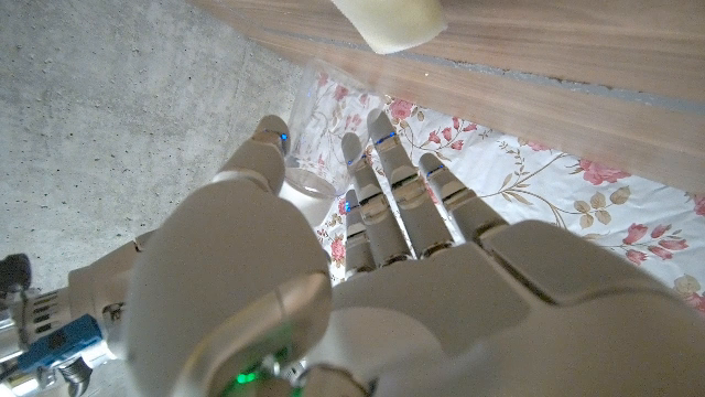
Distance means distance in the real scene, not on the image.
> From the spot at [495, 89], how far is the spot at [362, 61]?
Approximately 0.207 m.
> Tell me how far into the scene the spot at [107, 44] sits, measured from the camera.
I'd estimate 0.520 m.
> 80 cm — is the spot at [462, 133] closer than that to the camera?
Yes
